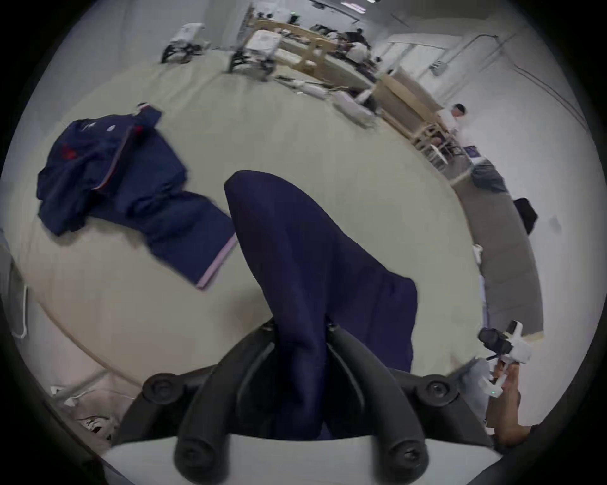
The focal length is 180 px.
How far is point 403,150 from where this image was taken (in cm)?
66.0

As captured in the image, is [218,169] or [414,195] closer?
[218,169]

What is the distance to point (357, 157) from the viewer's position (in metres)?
0.418

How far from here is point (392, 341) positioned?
0.830 feet

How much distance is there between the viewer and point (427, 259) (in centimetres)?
39.3

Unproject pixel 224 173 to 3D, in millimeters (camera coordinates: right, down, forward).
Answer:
(-117, -103, 238)

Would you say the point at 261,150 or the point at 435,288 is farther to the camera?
the point at 435,288

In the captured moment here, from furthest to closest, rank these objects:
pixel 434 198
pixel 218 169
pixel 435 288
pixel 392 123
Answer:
pixel 392 123, pixel 434 198, pixel 435 288, pixel 218 169

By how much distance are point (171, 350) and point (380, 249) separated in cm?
35.3

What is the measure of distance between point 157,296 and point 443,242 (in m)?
0.719

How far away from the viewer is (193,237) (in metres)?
0.187

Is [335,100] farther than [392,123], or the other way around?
[392,123]

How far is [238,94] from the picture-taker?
340 mm

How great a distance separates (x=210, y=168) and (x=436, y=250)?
0.586 meters

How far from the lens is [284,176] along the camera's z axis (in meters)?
0.284

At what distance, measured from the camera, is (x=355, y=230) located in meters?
0.307

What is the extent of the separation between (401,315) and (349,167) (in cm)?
32.8

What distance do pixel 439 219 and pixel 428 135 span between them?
2.714 metres

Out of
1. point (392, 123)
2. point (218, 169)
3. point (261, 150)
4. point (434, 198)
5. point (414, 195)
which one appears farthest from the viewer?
point (392, 123)

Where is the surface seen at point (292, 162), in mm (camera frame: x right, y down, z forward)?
(-19, -147, 307)

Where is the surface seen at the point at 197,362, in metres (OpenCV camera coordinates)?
(-0.113, 0.126, 0.142)

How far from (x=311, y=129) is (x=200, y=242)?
1.206 ft

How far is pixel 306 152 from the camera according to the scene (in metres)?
0.336
